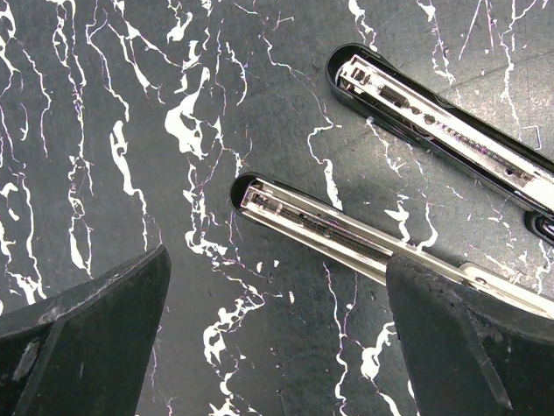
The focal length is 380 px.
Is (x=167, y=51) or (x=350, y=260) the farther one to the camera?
(x=167, y=51)

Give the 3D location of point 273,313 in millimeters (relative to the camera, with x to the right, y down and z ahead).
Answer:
(-2, 69, 249)

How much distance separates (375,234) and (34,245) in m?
0.26

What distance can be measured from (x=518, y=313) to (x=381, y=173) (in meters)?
0.15

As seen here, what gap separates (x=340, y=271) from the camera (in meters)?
0.23

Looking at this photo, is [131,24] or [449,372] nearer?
[449,372]

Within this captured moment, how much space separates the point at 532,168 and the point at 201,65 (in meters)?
0.20

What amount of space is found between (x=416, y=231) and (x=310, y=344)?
0.10 m

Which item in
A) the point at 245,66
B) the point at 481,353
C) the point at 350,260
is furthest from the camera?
the point at 245,66

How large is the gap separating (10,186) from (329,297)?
0.26 meters

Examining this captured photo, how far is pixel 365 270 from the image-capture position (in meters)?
0.22

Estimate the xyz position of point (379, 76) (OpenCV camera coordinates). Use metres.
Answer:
(0.056, -0.072, 0.207)

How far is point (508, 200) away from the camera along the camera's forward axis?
20.6cm

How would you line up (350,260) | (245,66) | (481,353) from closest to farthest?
(481,353) → (350,260) → (245,66)

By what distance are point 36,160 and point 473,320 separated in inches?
12.31

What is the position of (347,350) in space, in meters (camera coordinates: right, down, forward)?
(0.044, 0.091, 0.239)

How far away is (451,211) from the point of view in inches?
8.47

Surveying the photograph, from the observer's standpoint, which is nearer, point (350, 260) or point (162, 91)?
point (350, 260)

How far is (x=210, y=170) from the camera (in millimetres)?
252

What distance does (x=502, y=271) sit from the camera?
21.1 cm

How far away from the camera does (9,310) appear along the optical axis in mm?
310

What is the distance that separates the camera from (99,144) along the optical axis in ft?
0.89

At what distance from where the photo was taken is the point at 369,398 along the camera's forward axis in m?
0.24
